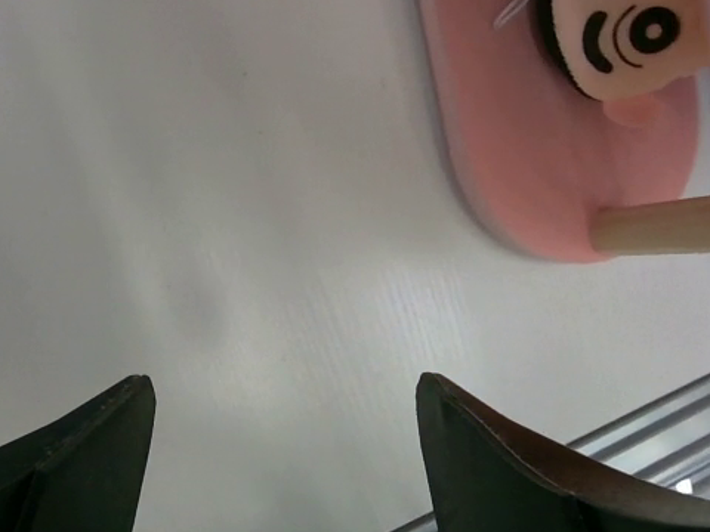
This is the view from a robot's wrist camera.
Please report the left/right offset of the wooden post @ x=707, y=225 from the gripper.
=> 21.6 cm right, more or less.
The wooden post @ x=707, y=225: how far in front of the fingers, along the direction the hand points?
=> 14.4 cm.
